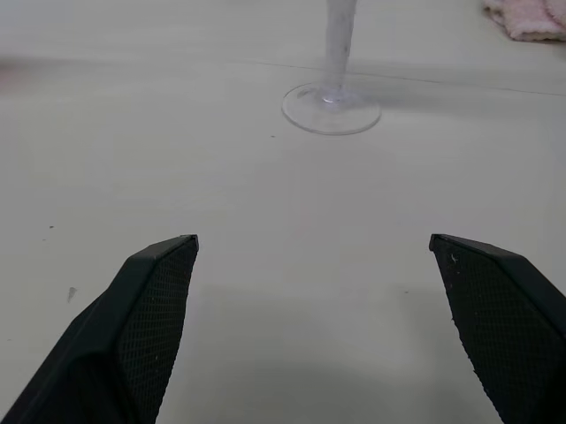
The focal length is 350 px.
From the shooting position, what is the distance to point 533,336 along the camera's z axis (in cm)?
6.3

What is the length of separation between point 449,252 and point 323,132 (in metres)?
0.157

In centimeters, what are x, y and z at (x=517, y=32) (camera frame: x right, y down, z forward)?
(22.8, -17.4, 32.9)

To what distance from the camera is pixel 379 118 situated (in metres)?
0.245

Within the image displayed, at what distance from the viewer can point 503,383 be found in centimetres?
7.1

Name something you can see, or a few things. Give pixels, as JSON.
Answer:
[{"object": "wine glass", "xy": [332, 96]}]

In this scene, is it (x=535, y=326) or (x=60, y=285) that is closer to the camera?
(x=535, y=326)

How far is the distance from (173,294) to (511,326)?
7.2 cm

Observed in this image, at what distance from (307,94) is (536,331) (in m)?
0.230

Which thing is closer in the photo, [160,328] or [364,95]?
[160,328]

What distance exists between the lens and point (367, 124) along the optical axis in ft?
0.779

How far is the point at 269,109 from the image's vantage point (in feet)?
0.823

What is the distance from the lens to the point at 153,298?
7.1 centimetres

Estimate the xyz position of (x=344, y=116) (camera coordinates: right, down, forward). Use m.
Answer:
(0.046, -0.068, 0.244)

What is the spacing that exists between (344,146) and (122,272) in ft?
0.591

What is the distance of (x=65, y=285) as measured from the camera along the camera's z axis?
150mm

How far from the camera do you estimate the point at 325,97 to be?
25.6 cm

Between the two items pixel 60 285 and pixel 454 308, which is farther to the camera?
pixel 60 285
